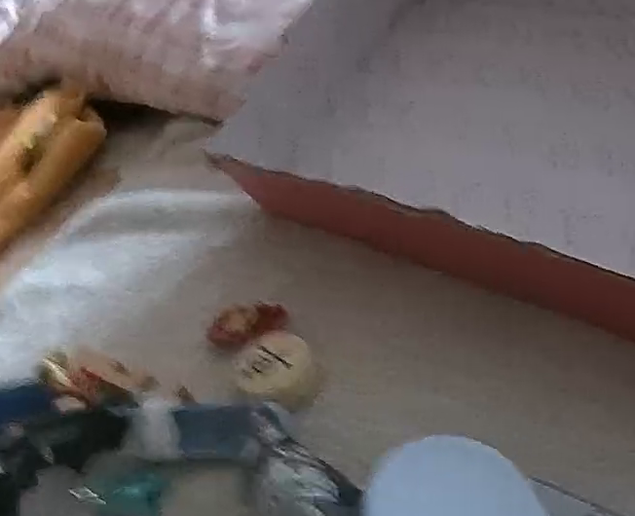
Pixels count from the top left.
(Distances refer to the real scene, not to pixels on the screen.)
The distance of the spot at x=429, y=382 from the spot at x=351, y=497 is about 6.4 cm.
The distance of the spot at x=411, y=150 from the spot at x=349, y=26 is about 9.6 cm.
The distance of the spot at x=268, y=492 from the spot at x=57, y=10 is about 63.5 cm.
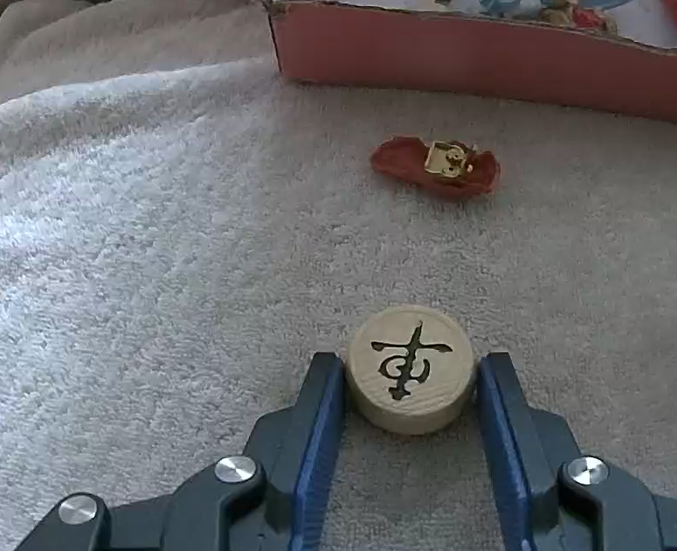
The distance of the spot at x=469, y=83 from the spot at x=184, y=14 is about 14.2 cm.
The distance of the spot at x=37, y=132 from the spot at x=252, y=212 is about 10.0 cm.
The distance of the spot at x=95, y=264 from the spot at x=492, y=3 is about 17.3 cm.
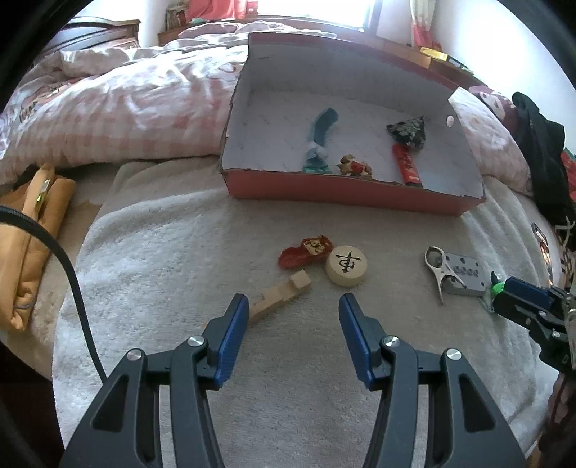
The distance of the spot at x=451, y=368 from the spot at x=457, y=169 is about 27.6 cm.
The distance of the spot at x=271, y=274 from the spot at x=155, y=376 is about 10.8 cm.
The distance of the spot at x=114, y=152 from the spot at x=413, y=281 is about 36.4 cm.
